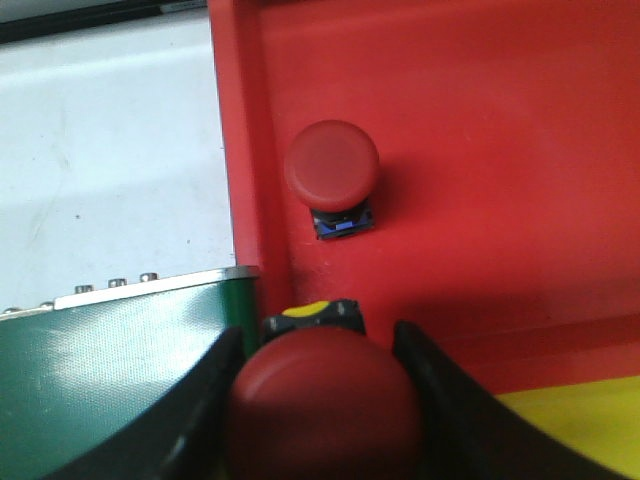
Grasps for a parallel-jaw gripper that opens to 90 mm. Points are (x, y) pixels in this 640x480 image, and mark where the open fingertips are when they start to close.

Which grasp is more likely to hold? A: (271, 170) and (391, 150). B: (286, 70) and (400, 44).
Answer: A

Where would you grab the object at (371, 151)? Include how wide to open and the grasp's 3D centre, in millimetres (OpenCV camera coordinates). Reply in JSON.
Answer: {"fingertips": [[269, 193], [400, 176]], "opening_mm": 60, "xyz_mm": [8, -20, 226]}

